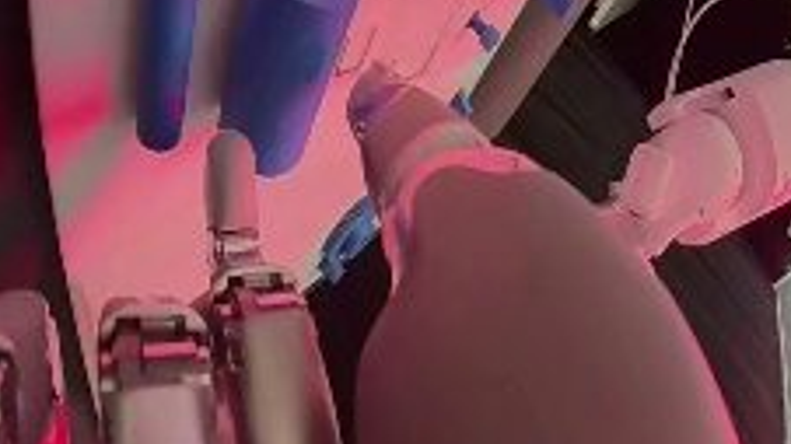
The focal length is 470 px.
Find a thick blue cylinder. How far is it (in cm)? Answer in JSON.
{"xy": [285, 43], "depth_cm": 12.3}
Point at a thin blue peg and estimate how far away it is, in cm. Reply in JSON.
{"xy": [166, 40], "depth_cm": 10.6}
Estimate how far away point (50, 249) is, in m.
0.14
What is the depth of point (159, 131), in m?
0.13
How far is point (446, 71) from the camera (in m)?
0.31
